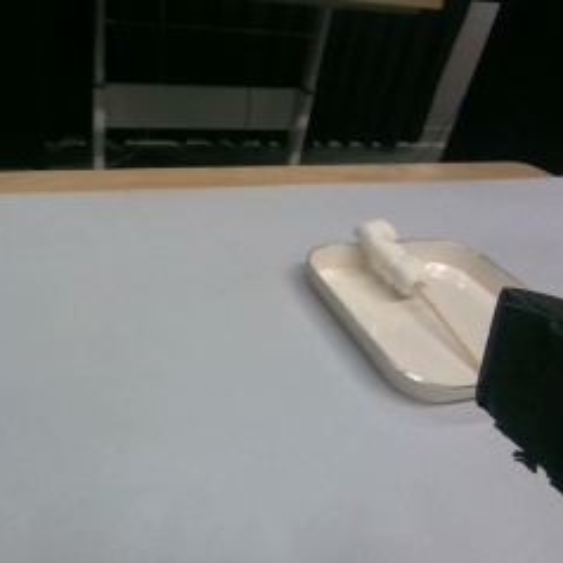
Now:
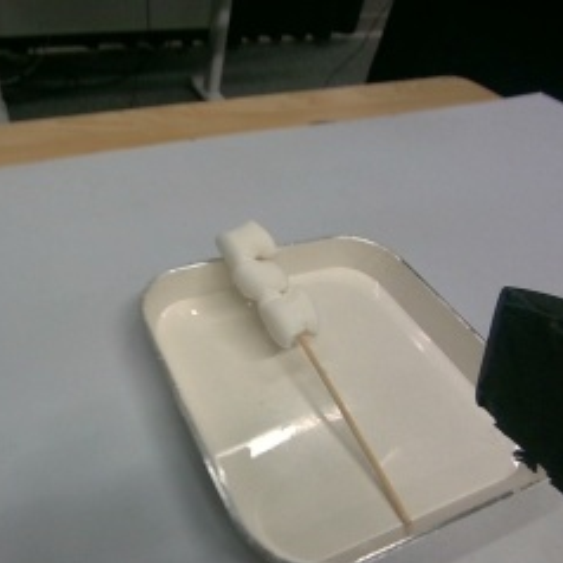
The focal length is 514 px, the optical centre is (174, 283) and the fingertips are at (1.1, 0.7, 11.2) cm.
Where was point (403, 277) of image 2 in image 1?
[487, 268]
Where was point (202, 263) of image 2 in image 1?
[342, 246]
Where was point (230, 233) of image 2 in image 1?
[365, 224]
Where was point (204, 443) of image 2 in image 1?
[372, 340]
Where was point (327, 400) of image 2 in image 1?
[438, 328]
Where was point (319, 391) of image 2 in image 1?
[431, 321]
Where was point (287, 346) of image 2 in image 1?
[407, 292]
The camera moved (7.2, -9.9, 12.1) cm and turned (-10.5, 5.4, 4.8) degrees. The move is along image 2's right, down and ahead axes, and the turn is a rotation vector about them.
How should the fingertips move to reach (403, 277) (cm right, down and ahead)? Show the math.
Match in image 1: (487, 268)
Lens distortion: small
Without the rotation = (487, 268) rotated by (10.5, -5.4, -4.8) degrees = (425, 152)
Shift in y = 152 - 277 = -125 px
Pixels from centre = 152 - 283 = -131 px
Depth = (focal length · move down - pixels from centre · move ahead) / shift = (514 · (-9.9) - (-131) · 12.1) / (-125) = (-5088.6 - (-1585.1)) / (-125) = -3503.5 / (-125) = 28.0 cm
Right of the camera = (x - centre x) · depth / focal length = (403 - 174) · 28.0 / 514 = 12.5 cm
Down from the camera = (y - centre y) · depth / focal length = (277 - 283) · 28.0 / 514 = -0.3 cm
From the fingertips = (right, down, depth) - fingertips = (12.5, -0.3, 28.0) - (1.1, 0.7, 11.2) = (11.4, -1.0, 16.8) cm
Would closing now pinch that exact spot? no
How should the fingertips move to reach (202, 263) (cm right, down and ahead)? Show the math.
Match in image 1: (342, 246)
Lens distortion: small
Without the rotation = (342, 246) rotated by (10.5, -5.4, -4.8) degrees = (287, 139)
Shift in y = 139 - 263 = -124 px
Pixels from centre = 139 - 283 = -144 px
Depth = (focal length · move down - pixels from centre · move ahead) / shift = (514 · (-9.9) - (-144) · 12.1) / (-124) = (-5088.6 - (-1742.4)) / (-124) = -3346.2 / (-124) = 27.0 cm
Right of the camera = (x - centre x) · depth / focal length = (202 - 174) · 27.0 / 514 = 1.5 cm
Down from the camera = (y - centre y) · depth / focal length = (263 - 283) · 27.0 / 514 = -1.1 cm
From the fingertips = (right, down, depth) - fingertips = (1.5, -1.1, 27.0) - (1.1, 0.7, 11.2) = (0.4, -1.8, 15.8) cm
Would closing now pinch that exact spot? no
